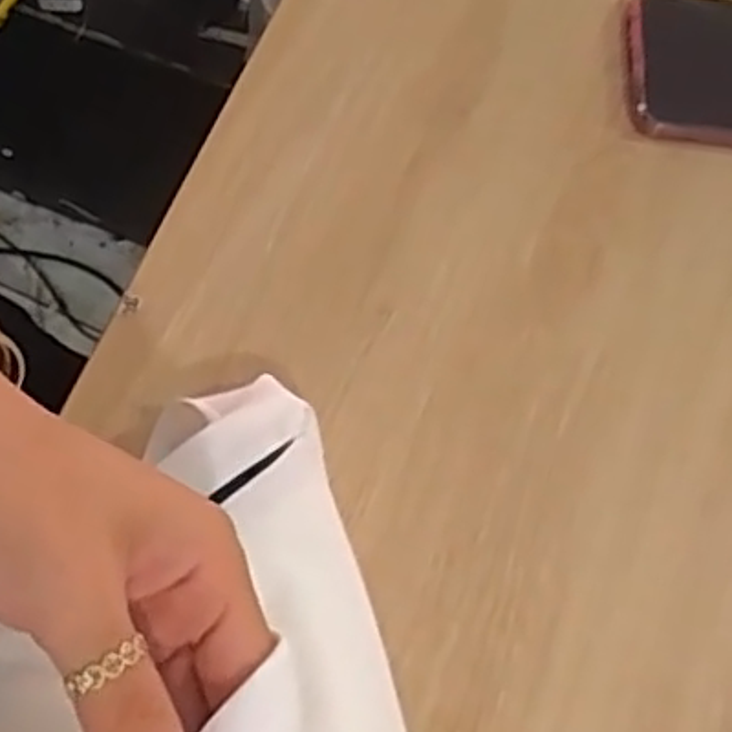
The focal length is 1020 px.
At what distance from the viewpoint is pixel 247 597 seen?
0.811 feet

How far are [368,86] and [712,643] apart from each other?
0.269m

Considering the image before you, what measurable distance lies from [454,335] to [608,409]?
0.226 ft

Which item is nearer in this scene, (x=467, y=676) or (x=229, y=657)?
(x=229, y=657)

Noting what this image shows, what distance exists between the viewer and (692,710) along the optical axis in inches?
16.90

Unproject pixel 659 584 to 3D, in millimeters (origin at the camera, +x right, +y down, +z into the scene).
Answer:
(111, 83, 437)

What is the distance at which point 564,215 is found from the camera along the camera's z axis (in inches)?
18.63

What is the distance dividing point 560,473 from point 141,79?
0.582 meters

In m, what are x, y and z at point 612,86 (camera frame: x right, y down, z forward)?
(0.114, -0.132, 0.492)

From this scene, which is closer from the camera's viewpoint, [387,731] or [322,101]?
[387,731]

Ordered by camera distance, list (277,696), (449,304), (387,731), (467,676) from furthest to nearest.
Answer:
(449,304) > (467,676) > (387,731) > (277,696)

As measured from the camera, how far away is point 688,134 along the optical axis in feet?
1.607

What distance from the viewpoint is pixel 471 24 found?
1.603 feet

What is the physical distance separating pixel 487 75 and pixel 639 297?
12.0 centimetres

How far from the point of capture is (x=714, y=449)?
0.455 meters

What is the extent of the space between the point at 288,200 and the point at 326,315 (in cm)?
5.6

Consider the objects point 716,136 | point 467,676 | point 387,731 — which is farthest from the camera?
point 716,136

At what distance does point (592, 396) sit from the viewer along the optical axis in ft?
1.473

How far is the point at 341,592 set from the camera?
0.364m

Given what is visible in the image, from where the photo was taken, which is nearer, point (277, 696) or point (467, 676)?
point (277, 696)

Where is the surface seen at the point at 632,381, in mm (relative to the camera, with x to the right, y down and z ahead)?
(108, 4, 455)

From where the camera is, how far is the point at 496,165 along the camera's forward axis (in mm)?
474

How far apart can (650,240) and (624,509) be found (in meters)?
0.120
